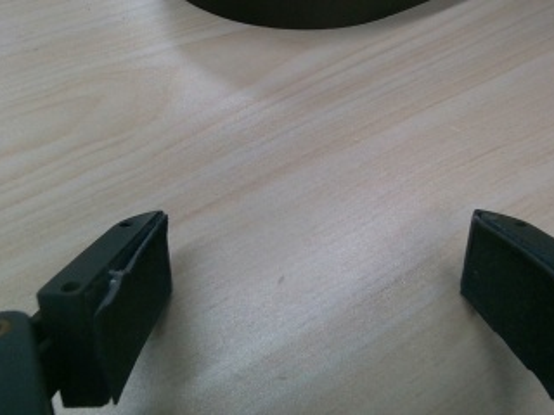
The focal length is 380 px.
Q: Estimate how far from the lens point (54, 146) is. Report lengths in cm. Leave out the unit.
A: 13.1
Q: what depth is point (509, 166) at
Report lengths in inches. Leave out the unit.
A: 4.9
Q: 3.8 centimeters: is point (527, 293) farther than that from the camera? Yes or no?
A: Yes.
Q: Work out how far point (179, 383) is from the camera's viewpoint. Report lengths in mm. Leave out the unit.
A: 98
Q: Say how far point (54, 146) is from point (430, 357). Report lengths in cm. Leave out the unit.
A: 13.7
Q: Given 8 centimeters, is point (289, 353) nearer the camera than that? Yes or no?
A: No.
